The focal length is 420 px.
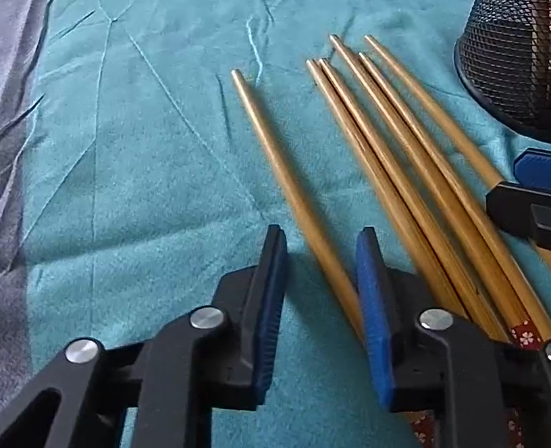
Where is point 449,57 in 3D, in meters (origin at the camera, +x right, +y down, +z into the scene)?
(0.083, -0.077, 0.174)

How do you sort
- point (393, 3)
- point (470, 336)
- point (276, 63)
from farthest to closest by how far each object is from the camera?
point (393, 3)
point (276, 63)
point (470, 336)

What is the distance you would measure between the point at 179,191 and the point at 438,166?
0.306ft

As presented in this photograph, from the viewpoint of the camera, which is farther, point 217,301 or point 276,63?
point 276,63

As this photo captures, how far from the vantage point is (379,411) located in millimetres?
110

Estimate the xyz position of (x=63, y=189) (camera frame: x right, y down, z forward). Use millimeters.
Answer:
(-79, -9, 141)

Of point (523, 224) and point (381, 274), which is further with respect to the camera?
point (523, 224)

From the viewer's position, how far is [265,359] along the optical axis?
0.268ft

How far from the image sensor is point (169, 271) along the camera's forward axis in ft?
0.424

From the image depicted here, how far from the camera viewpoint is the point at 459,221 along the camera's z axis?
0.132 m

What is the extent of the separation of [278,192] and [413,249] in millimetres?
49

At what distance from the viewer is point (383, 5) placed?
0.192 m

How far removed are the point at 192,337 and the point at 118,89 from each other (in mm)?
126

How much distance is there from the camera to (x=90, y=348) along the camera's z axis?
74mm

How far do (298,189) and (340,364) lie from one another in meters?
0.060

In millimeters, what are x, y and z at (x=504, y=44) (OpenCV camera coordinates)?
(92, -69, 137)

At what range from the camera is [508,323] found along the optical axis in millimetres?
116

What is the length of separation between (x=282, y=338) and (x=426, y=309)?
0.049m

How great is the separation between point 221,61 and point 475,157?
0.374 ft

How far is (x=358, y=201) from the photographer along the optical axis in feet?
0.462

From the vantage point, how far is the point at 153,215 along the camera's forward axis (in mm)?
138

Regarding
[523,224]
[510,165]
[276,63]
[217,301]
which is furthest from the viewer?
[276,63]

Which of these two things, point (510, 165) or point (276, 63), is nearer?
point (510, 165)
